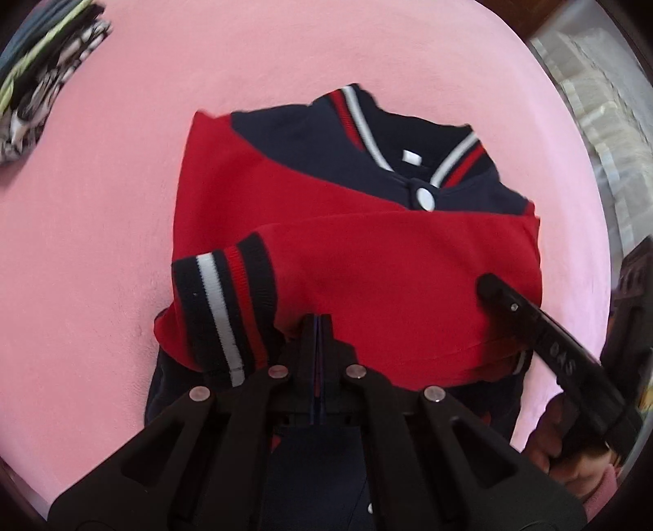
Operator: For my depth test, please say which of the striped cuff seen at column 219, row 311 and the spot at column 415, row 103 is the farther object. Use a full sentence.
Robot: Between the striped cuff seen at column 219, row 311 and the spot at column 415, row 103, the more distant from the lens is the spot at column 415, row 103.
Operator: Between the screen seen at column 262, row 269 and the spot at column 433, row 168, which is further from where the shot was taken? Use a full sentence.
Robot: I can't answer that: there isn't a screen in the photo.
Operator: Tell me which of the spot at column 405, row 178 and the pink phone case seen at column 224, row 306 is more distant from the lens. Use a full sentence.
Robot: I don't see any pink phone case in this image.
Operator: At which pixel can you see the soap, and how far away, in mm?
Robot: I can't tell, because I don't see any soap.
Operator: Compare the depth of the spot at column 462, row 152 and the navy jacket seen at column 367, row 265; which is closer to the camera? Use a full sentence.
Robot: From the camera's viewpoint, the closer of the spot at column 462, row 152 and the navy jacket seen at column 367, row 265 is the navy jacket seen at column 367, row 265.
